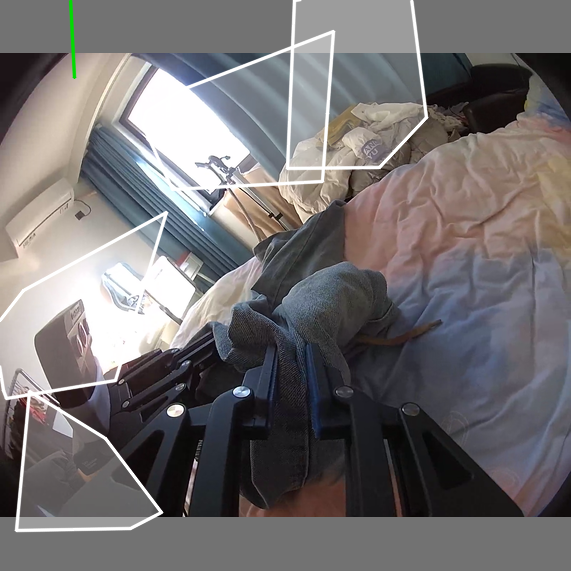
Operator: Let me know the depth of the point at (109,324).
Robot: 1.24 m
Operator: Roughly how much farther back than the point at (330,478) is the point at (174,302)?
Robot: 1.09 m
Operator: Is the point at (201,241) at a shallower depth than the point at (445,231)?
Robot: No
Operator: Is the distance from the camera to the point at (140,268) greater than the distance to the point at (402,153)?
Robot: Yes
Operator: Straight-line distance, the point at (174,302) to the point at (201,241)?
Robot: 0.66 m
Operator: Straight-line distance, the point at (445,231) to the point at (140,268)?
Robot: 2.11 m
